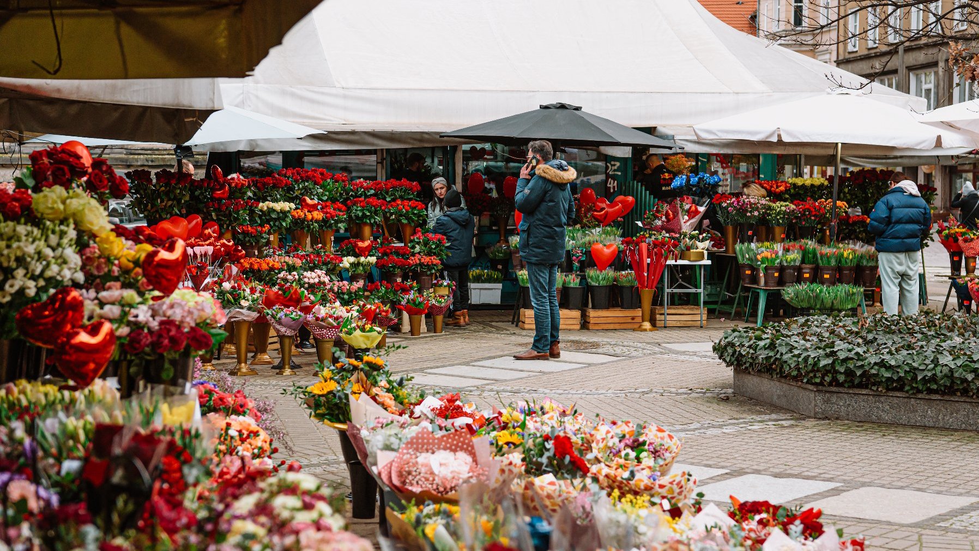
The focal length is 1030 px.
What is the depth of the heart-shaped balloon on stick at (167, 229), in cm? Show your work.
Opposite edges: (151, 227), (188, 227)
Physical size ~ 26.7 cm
Size in the image = 188 - 151 = 37 px
Depth = focal length * physical size / size in the image = 1030 * 26.7 / 37 = 743.3 cm
